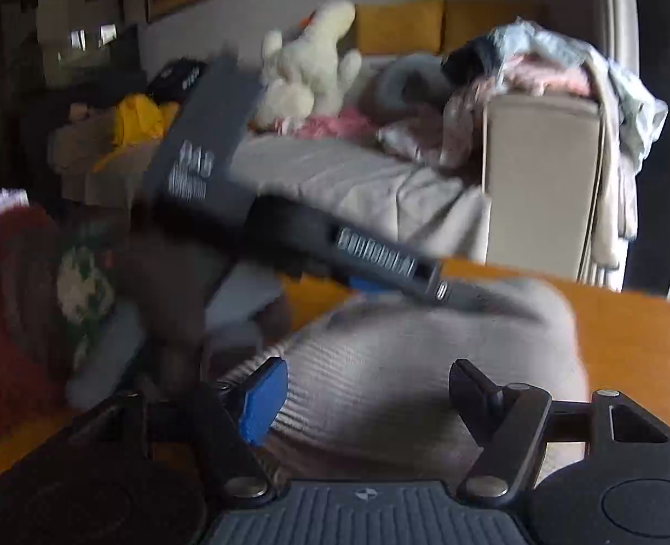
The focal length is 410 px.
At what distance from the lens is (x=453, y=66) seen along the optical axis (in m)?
0.81

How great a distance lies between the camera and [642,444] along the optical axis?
5.4cm

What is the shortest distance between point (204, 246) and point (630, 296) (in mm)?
358

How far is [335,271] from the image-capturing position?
0.17 meters

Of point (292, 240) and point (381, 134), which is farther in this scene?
point (381, 134)

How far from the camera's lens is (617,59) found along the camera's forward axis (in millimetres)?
778

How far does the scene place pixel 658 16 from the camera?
69.1cm

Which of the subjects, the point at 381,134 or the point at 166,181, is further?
the point at 381,134

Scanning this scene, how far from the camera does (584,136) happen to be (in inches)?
24.26

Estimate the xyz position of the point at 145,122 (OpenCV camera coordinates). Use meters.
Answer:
(-0.943, -0.725, 1.752)

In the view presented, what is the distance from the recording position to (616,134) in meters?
0.66

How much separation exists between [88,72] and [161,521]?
306.2 centimetres

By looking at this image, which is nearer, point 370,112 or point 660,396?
point 660,396

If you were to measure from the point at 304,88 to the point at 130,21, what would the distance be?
1.96 metres

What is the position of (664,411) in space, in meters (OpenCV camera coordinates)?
(0.218, 0.094, 0.193)

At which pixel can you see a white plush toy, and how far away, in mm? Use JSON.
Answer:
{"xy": [312, 64], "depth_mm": 1386}

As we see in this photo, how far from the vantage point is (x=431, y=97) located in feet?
4.07

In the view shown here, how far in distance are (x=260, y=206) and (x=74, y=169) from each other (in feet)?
7.23
